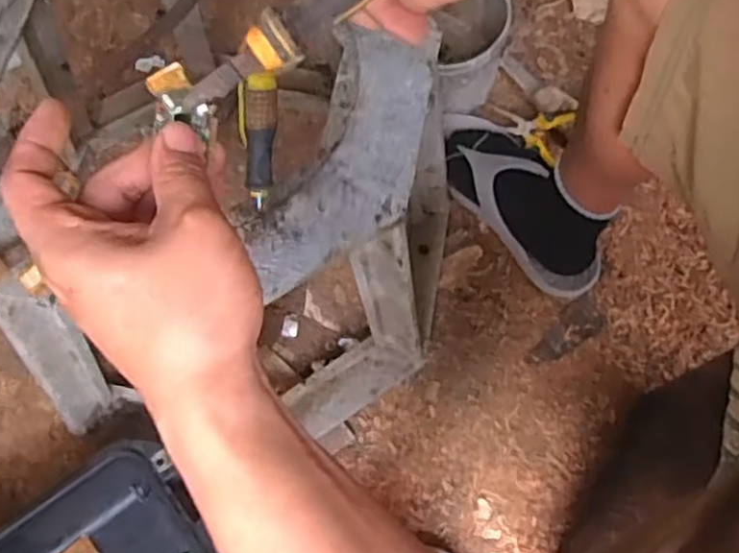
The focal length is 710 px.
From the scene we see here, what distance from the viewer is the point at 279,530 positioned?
237 mm

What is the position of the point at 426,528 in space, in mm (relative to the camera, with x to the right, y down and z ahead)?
(62, 274, 791)

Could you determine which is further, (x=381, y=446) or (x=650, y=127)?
(x=381, y=446)

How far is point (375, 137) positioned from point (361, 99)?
33 mm

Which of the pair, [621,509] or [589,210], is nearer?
[589,210]

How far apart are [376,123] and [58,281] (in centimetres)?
31.1

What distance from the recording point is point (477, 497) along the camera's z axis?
79.8cm

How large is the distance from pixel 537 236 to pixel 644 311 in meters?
0.162

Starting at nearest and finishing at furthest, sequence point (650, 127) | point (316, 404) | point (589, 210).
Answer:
point (650, 127) < point (589, 210) < point (316, 404)

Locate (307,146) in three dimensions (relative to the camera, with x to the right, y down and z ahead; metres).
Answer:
(-0.077, -0.163, 0.882)

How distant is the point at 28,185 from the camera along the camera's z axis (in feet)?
0.893

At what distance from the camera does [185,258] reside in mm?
253

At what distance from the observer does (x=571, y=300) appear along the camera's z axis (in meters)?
0.858

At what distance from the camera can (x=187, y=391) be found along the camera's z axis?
0.811 feet

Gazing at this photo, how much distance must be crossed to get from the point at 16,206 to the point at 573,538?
0.703 metres

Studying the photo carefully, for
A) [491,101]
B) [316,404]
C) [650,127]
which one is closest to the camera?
[650,127]

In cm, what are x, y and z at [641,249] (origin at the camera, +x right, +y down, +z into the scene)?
(33.5, -3.5, 88.4)

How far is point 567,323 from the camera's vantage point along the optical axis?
858 mm

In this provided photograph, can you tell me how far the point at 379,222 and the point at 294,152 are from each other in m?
0.416

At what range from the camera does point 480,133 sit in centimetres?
89.3

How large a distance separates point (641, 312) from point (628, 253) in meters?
0.073

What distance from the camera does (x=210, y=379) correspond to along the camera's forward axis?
9.67 inches

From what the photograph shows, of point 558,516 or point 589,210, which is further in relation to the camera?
point 558,516
